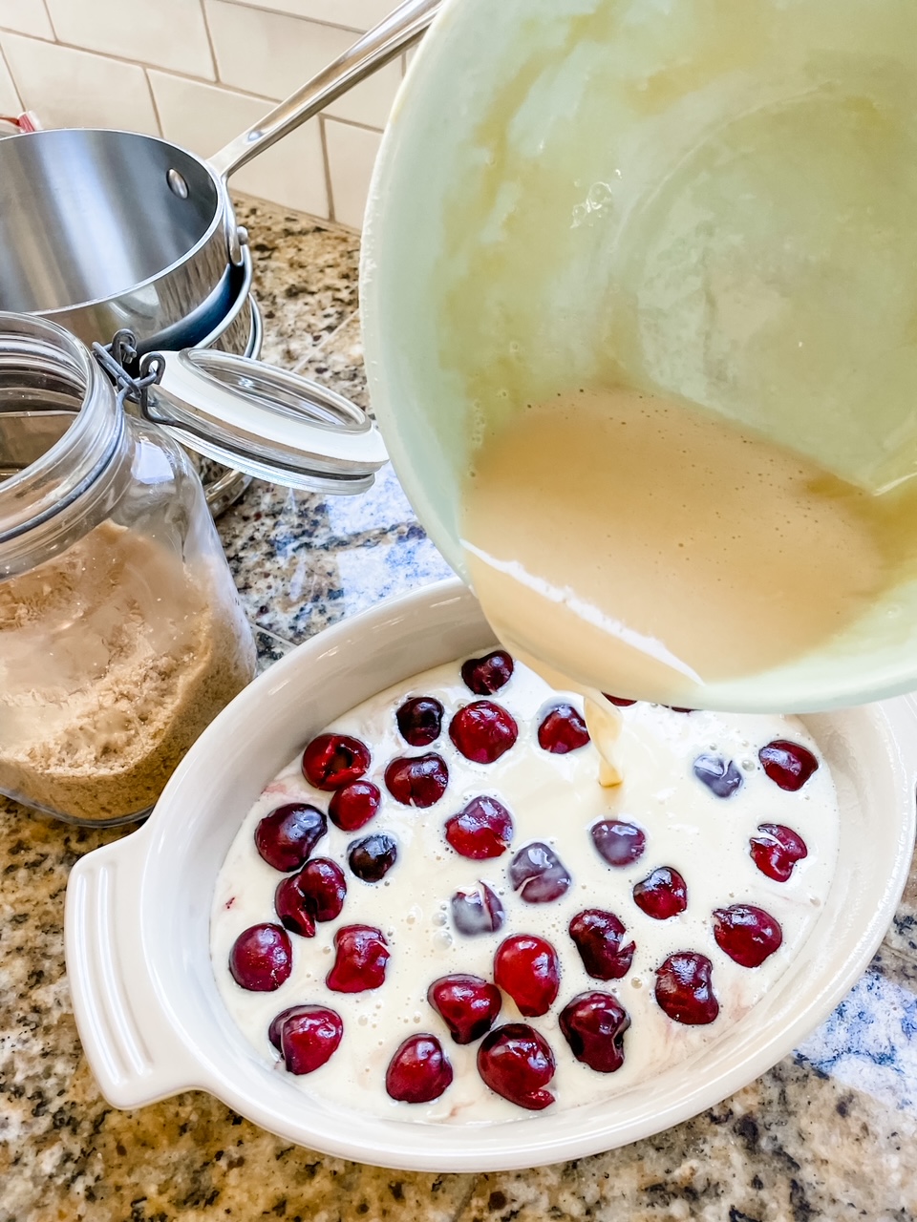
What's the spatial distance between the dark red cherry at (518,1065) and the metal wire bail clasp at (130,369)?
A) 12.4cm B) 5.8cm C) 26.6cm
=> C
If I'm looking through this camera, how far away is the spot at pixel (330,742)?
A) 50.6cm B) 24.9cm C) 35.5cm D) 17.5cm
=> A
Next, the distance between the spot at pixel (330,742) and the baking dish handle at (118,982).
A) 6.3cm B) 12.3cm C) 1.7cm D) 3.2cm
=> B
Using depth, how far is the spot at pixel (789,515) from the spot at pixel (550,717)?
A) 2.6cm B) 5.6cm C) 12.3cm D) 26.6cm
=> C
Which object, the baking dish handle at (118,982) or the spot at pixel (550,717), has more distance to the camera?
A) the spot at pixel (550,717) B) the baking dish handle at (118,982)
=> A
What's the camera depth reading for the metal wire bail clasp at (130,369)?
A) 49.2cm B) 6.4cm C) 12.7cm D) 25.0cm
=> A
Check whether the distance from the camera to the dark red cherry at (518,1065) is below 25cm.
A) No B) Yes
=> A
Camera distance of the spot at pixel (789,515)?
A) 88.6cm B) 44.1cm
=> B
